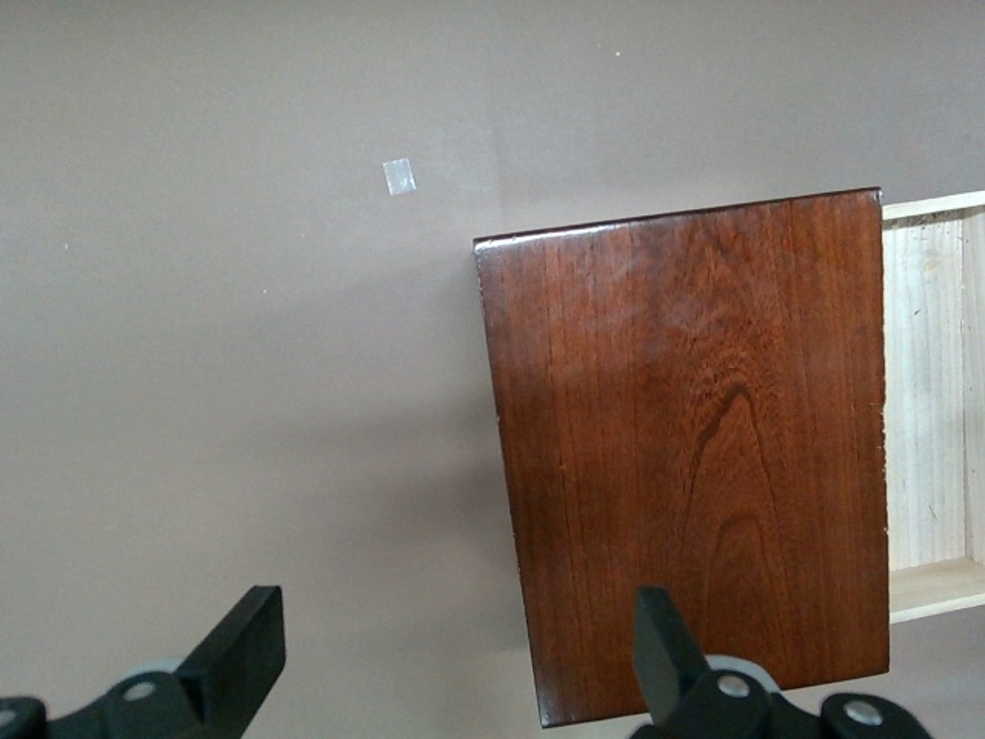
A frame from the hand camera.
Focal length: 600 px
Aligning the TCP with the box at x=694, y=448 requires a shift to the right.
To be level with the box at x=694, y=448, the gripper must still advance 22 centimeters.
